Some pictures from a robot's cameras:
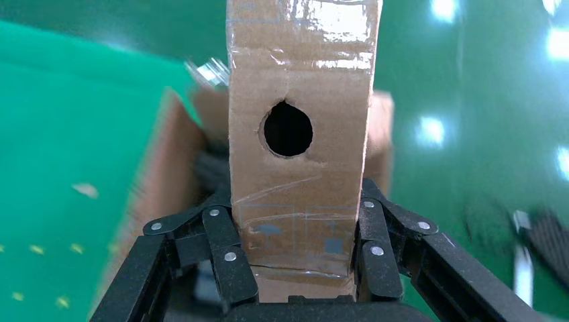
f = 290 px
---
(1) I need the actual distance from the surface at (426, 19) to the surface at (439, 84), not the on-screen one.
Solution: My estimate is 5.7in.
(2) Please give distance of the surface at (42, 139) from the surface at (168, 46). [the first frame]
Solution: Around 10.6in.
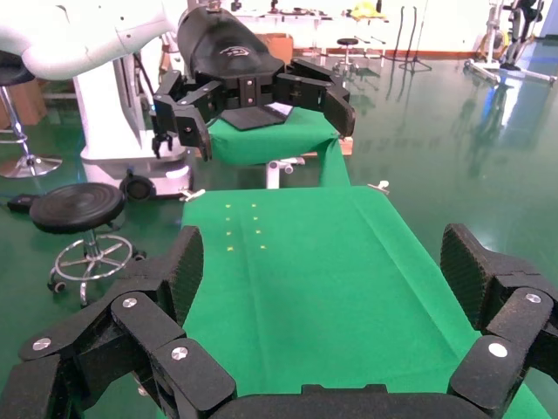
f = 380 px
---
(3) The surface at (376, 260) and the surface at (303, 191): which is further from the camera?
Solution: the surface at (303, 191)
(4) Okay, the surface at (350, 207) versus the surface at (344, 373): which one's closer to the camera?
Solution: The surface at (344, 373) sits closer.
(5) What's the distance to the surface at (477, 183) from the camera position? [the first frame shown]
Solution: About 22.8in from the camera.
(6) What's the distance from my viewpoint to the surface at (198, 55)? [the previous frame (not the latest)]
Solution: Its depth is about 21.4in.
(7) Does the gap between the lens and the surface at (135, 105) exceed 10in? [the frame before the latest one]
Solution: Yes.
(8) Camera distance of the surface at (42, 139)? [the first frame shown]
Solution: Close to 19.4in.
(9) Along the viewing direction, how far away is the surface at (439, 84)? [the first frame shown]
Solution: 23.3in or so.
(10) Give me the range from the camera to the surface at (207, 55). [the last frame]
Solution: The camera is 12.3in from the surface at (207, 55).
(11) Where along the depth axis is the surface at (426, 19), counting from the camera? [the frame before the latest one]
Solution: Looks like 23.9in.
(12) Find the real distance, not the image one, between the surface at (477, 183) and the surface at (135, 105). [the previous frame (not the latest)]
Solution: 26.4in or so.
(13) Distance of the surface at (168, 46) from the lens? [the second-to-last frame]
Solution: I'd say 21.3in.
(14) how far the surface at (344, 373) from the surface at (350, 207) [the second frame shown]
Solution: Just about 19.2in.
